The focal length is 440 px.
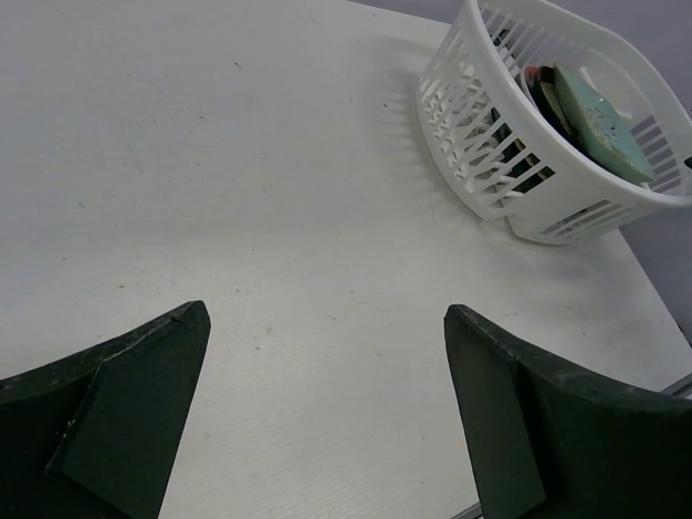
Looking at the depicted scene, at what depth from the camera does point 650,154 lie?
0.67m

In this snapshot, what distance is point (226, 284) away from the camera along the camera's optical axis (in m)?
0.39

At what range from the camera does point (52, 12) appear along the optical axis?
1.425ft

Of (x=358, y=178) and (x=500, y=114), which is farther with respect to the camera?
(x=358, y=178)

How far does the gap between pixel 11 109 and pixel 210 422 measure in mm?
319

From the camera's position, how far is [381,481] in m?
0.37

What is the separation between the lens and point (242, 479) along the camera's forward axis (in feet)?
1.05

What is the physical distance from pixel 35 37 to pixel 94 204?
0.636 ft

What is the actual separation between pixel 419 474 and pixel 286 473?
0.12 m

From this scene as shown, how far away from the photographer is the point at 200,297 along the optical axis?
370 mm

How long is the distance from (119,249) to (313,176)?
0.22 m

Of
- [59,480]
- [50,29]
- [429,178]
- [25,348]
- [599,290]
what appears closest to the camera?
[59,480]

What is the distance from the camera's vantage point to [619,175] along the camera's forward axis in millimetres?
525

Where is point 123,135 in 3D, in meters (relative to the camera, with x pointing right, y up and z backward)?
(-0.211, 0.117, -0.406)

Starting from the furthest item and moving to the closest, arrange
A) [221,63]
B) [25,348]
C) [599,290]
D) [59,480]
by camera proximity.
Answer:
[599,290] → [221,63] → [25,348] → [59,480]

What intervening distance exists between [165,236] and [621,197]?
1.526ft

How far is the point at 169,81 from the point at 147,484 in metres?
0.45

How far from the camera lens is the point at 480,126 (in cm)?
59.2

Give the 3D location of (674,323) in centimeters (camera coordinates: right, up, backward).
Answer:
(51.3, -10.0, -67.5)

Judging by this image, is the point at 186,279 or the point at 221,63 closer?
the point at 186,279

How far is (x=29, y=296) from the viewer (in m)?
0.31

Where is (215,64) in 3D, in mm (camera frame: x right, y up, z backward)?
(-151, 225, -499)

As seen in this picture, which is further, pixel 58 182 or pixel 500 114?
pixel 500 114
